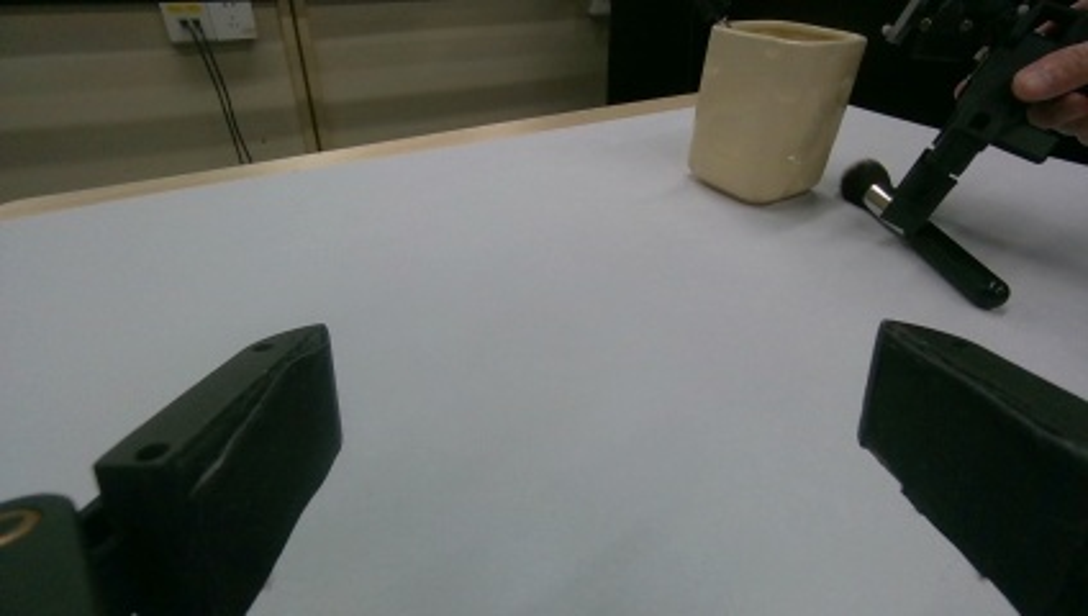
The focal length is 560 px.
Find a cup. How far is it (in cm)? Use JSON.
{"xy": [781, 70], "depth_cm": 34.2}
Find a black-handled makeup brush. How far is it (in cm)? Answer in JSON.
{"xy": [866, 180], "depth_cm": 39.3}
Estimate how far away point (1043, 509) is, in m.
0.06
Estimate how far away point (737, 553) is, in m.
0.18
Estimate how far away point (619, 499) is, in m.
0.19
